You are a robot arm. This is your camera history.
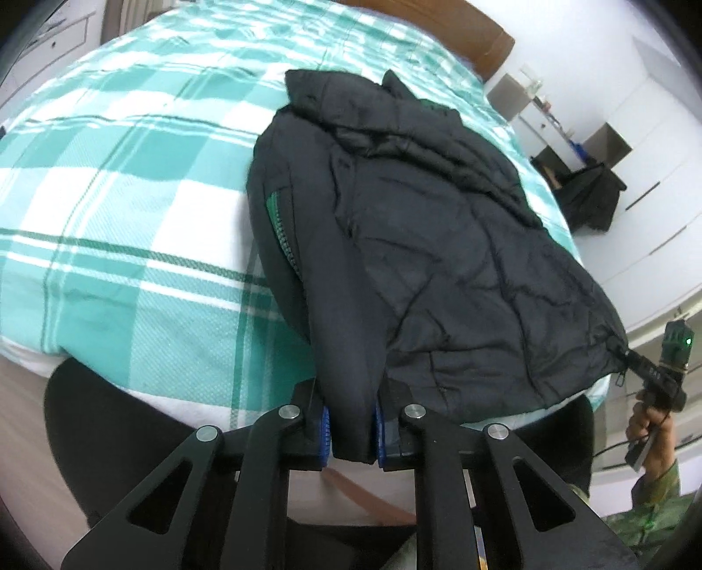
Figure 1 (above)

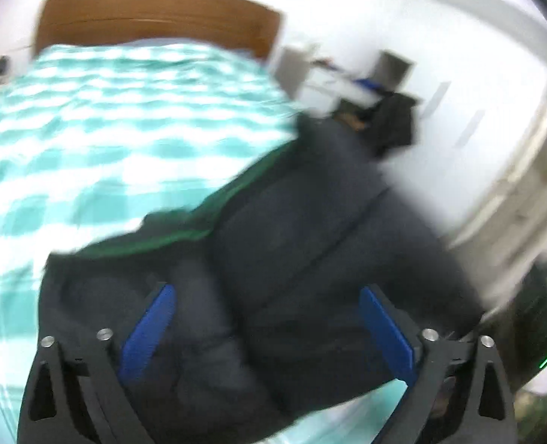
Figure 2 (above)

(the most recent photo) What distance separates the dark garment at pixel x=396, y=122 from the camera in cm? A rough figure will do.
172
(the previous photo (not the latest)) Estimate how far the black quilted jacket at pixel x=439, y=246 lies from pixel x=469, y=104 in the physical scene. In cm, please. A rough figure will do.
114
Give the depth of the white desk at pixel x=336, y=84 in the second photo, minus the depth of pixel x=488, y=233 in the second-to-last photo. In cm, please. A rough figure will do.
132
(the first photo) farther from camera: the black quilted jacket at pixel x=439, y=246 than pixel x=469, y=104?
No
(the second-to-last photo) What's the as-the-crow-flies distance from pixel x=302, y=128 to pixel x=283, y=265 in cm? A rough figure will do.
18
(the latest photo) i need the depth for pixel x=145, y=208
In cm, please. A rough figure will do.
38
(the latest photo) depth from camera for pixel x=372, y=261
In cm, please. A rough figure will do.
19
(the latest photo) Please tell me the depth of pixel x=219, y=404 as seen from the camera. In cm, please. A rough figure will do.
19
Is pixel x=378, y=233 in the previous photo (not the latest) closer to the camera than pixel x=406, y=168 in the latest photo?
Yes
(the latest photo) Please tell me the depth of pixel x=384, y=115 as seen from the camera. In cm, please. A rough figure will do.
170
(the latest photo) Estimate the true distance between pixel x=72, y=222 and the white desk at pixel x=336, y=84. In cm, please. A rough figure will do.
194
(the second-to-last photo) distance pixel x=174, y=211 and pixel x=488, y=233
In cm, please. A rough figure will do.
32
